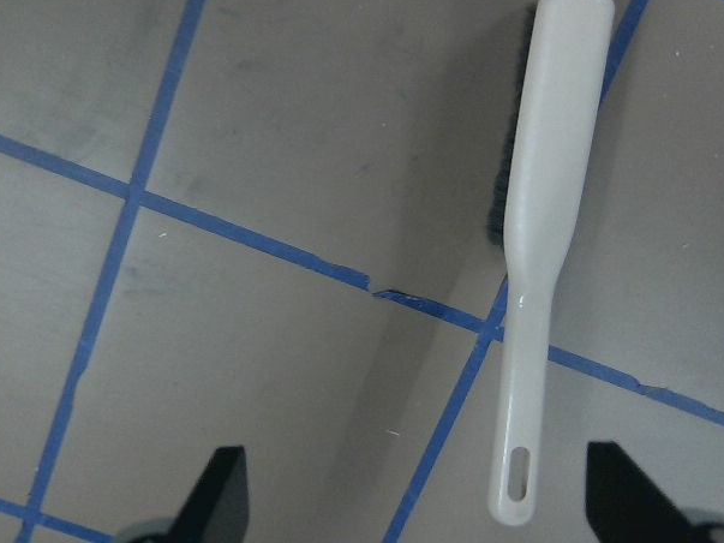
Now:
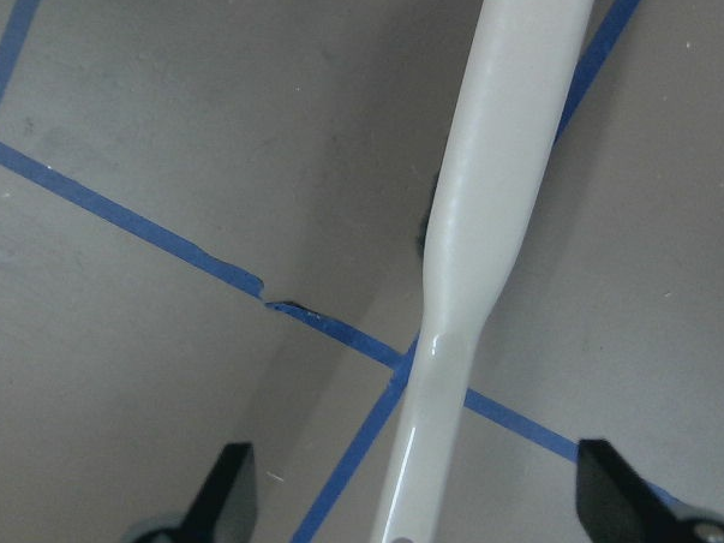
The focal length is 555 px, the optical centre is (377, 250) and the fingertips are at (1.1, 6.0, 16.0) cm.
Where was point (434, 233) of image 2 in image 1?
[510, 218]
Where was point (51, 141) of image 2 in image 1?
[195, 188]
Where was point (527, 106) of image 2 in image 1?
[571, 120]
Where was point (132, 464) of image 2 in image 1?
[278, 437]
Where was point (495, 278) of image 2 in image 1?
[559, 247]
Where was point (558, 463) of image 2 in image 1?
[615, 391]
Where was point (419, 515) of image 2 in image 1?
[528, 428]
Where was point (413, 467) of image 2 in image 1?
[519, 394]
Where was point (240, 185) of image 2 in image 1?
[345, 203]
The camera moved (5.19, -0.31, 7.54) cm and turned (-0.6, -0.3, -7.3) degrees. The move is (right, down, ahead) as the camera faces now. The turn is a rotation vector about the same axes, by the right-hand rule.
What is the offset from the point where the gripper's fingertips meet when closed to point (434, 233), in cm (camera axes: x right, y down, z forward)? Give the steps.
In image 1: (510, 218)
Lens distortion: small
Without the rotation = (510, 218) rotated by (0.6, 0.3, 7.3) degrees = (517, 230)
Parallax in x = 517 − 434 = 83 px
Pixels from centre = 517 − 377 = 140 px
Depth = (focal length × move right − pixels from centre × move ahead) / parallax = (555 × 5.19 − 140 × 7.54) / 83 = (2880.45 − 1055.6) / 83 = 1824.85 / 83 = 22.0 cm
Right of the camera = (x − centre x) × depth / focal length = (434 − 377) × 22.0 / 555 = 2.3 cm
Down from the camera = (y − centre y) × depth / focal length = (233 − 250) × 22.0 / 555 = -0.7 cm
From the fingertips = (right, down, depth) − fingertips = (2.3, -0.7, 22.0) − (1.1, 6.0, 16.0) = (1.2, -6.7, 6.0) cm
Between the fingers? no
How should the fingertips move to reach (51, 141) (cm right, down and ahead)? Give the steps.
In image 1: (195, 188)
Lens distortion: small
Without the rotation = (195, 188) rotated by (0.6, 0.3, 7.3) degrees = (208, 160)
Parallax in x = 208 − 51 = 157 px
Pixels from centre = 208 − 377 = -169 px
Depth = (focal length × move right − pixels from centre × move ahead) / parallax = (555 × 5.19 − (-169) × 7.54) / 157 = (2880.45 − (-1274.26)) / 157 = 4154.71 / 157 = 26.5 cm
Right of the camera = (x − centre x) × depth / focal length = (51 − 377) × 26.5 / 555 = -15.6 cm
Down from the camera = (y − centre y) × depth / focal length = (141 − 250) × 26.5 / 555 = -5.2 cm
From the fingertips = (right, down, depth) − fingertips = (-15.6, -5.2, 26.5) − (1.1, 6.0, 16.0) = (-16.7, -11.2, 10.5) cm
Between the fingers? no
